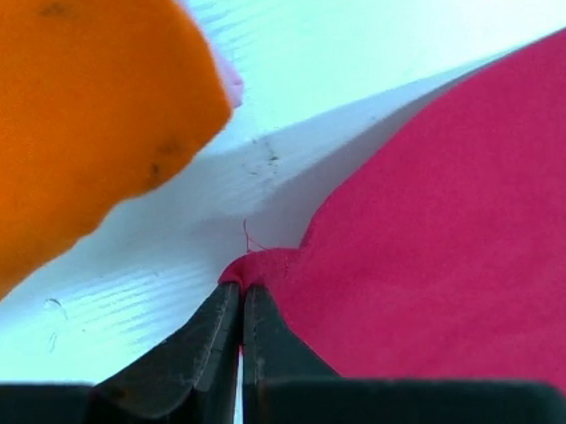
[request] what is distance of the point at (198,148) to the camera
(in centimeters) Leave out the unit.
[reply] 13.3
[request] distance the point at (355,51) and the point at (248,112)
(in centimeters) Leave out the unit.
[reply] 4.4
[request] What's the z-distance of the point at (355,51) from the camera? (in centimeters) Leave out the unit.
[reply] 18.8
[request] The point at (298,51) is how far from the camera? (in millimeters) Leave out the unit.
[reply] 184
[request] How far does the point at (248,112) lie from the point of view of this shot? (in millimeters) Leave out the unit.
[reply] 185
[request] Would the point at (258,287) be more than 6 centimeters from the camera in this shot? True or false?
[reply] true
